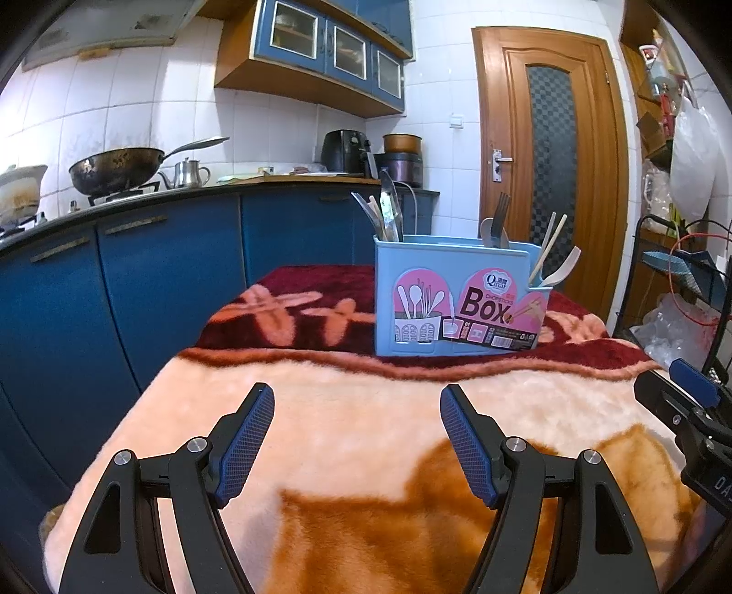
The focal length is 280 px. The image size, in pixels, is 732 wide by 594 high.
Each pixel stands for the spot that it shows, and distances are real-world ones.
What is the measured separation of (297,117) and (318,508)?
1592mm

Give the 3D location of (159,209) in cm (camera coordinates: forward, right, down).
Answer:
(47.8, -44.1, -22.7)

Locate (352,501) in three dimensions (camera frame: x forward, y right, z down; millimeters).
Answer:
(128, -4, 102)

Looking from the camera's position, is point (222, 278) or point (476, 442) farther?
point (222, 278)

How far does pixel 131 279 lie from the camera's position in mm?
466

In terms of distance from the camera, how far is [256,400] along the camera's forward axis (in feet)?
0.321

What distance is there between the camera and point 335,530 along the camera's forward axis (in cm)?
11.1

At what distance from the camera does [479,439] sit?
0.077m

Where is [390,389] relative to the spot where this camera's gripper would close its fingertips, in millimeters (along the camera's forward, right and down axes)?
(85, 24, 25)

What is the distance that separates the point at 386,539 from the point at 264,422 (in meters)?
0.085

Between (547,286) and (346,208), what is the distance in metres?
0.843

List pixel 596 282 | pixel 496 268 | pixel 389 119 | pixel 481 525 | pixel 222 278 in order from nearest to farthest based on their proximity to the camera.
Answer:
pixel 481 525, pixel 496 268, pixel 222 278, pixel 596 282, pixel 389 119

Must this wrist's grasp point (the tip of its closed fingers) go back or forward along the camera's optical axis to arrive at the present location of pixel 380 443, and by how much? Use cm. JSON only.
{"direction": "forward", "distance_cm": 3.7}

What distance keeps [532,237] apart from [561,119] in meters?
0.700

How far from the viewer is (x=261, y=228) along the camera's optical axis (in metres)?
0.725

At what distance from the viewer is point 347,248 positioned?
1040 mm

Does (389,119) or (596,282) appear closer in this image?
(596,282)

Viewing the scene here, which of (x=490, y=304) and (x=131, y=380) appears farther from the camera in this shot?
(x=131, y=380)

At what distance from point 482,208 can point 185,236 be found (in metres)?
1.386

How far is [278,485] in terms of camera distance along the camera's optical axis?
134 mm

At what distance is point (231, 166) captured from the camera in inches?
40.56

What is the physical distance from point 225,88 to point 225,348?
126.9cm

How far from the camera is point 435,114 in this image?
1342 mm

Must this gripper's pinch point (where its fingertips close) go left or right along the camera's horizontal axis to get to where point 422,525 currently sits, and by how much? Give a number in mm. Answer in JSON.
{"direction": "right", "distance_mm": 32}

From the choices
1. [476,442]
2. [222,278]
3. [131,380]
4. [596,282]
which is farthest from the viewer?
[596,282]

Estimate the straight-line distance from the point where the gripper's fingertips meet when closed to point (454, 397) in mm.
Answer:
46

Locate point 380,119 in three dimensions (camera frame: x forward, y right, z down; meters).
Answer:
(1.548, 0.137, -1.281)
